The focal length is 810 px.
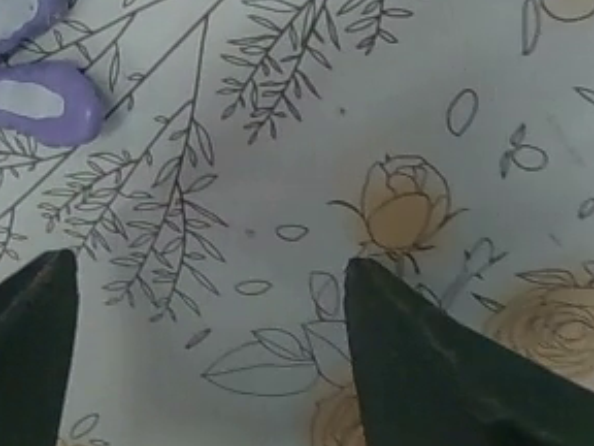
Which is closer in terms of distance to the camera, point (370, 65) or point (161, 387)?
point (370, 65)

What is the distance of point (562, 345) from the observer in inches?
6.19

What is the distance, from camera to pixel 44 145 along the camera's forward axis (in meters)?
0.161

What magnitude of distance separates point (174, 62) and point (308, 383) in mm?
72

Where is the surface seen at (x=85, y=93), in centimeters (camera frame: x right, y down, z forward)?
(-3.9, -2.3, 14.4)

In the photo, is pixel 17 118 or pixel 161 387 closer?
pixel 17 118

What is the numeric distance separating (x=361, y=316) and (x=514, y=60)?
0.049m

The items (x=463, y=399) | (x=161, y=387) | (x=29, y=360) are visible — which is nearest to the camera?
(x=463, y=399)

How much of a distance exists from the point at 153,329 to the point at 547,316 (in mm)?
80

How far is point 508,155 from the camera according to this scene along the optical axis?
5.64 inches

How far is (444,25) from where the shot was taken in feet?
0.445

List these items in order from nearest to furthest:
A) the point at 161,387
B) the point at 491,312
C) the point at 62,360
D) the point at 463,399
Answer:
the point at 463,399 → the point at 62,360 → the point at 491,312 → the point at 161,387

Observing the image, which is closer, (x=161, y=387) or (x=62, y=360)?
(x=62, y=360)

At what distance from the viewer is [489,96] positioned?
13.9cm

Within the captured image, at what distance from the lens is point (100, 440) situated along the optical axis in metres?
0.192

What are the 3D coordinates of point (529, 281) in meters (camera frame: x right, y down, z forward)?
(0.042, 0.010, 0.153)

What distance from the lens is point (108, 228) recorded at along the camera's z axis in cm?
16.6

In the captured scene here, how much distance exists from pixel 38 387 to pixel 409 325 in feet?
0.180

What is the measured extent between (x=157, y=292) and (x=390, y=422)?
0.071 meters

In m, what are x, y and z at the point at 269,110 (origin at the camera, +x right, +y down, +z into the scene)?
(-0.005, -0.021, 0.148)

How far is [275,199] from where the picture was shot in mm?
156

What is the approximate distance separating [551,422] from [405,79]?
76 mm

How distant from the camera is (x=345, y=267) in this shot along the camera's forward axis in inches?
6.26
